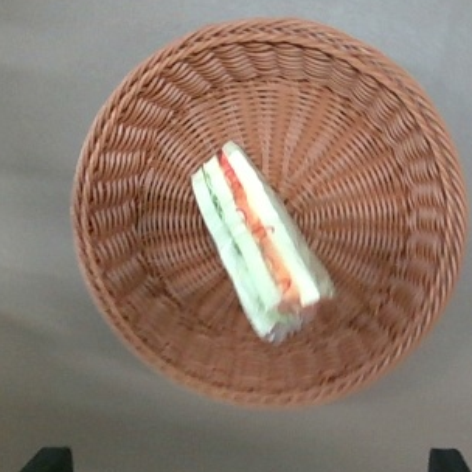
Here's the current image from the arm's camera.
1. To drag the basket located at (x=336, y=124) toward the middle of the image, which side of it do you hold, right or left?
left
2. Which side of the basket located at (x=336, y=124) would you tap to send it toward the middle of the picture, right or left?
right
